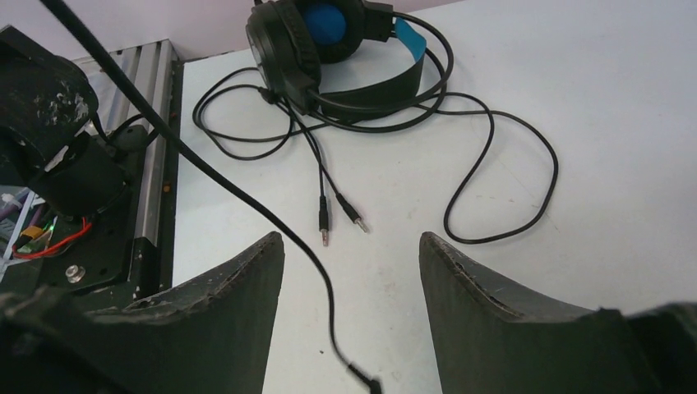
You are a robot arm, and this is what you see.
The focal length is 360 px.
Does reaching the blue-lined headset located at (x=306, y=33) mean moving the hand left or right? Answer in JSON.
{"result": "left"}
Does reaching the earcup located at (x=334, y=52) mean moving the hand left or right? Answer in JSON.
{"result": "left"}
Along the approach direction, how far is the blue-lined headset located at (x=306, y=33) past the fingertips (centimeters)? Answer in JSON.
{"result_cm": 26.8}
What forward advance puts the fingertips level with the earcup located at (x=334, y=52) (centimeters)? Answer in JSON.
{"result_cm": 34.0}
